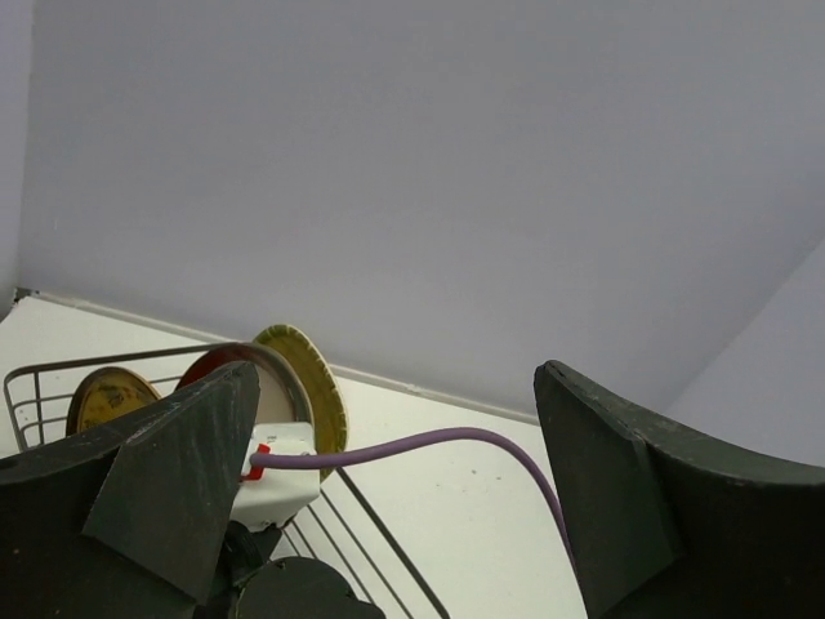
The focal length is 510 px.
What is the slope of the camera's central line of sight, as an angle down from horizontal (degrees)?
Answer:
Around 25 degrees
